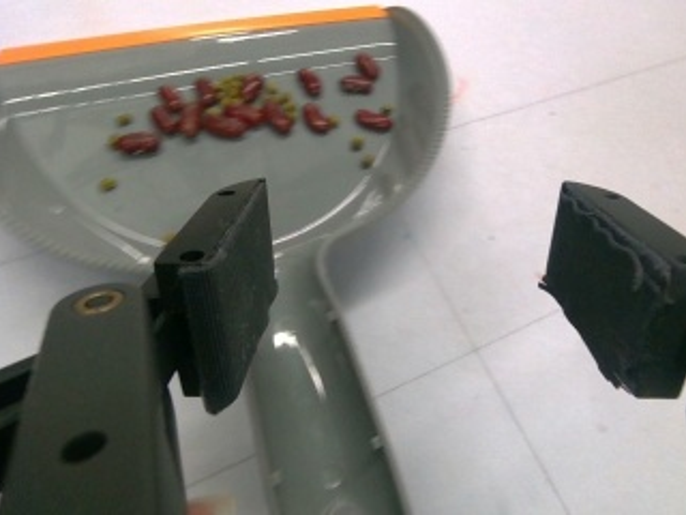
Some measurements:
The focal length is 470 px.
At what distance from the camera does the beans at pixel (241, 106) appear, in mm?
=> 203 millimetres.
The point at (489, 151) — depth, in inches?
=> 7.9 inches.
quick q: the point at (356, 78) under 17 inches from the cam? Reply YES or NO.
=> YES.
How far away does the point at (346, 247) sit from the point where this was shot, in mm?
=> 175 millimetres.
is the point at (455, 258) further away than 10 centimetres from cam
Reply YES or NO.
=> YES.
